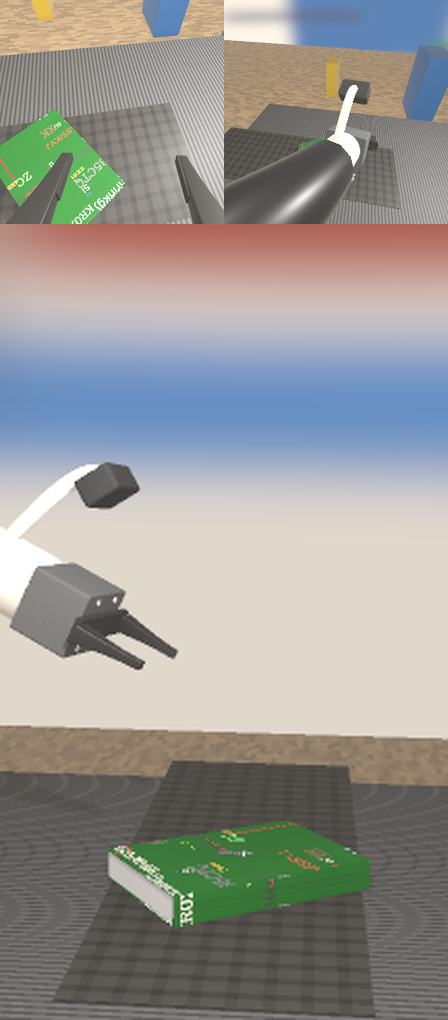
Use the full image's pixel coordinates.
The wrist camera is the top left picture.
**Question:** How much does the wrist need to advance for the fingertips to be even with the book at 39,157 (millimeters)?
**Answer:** ~130mm

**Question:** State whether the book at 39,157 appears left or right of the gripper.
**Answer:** left

